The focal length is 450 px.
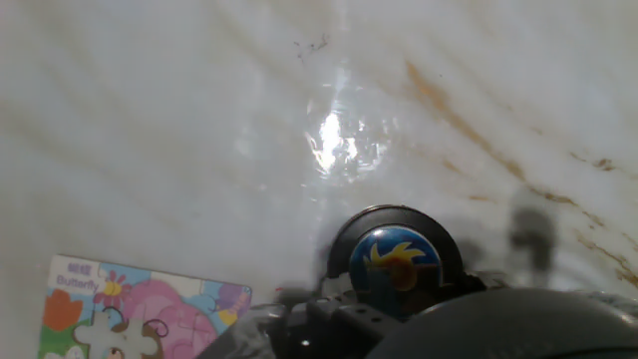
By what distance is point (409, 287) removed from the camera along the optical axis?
9.26 inches

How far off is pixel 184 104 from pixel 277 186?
7.5 cm

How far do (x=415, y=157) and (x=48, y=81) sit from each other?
0.227 metres

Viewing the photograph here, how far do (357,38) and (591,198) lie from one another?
0.168 meters

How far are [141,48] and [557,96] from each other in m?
0.251

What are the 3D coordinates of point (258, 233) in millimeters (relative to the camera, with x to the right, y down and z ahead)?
(-40, 31, 272)

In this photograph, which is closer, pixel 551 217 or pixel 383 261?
pixel 383 261

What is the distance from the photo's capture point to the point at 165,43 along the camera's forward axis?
27.4cm

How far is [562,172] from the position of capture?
26.8 cm

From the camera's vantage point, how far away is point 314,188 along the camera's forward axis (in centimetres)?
27.2

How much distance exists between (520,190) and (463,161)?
0.125ft

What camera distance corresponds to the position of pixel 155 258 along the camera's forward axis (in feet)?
0.896

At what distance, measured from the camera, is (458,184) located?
269mm

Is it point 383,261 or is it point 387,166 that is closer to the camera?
point 383,261

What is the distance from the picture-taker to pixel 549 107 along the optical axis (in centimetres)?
26.8

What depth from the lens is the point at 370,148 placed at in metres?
0.271

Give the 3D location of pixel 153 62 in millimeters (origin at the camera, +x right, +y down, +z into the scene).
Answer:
(-105, -73, 274)

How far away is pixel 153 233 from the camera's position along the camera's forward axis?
0.896 feet

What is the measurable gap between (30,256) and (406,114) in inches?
9.57

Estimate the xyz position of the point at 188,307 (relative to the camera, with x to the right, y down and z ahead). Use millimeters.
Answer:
(-82, 75, 271)
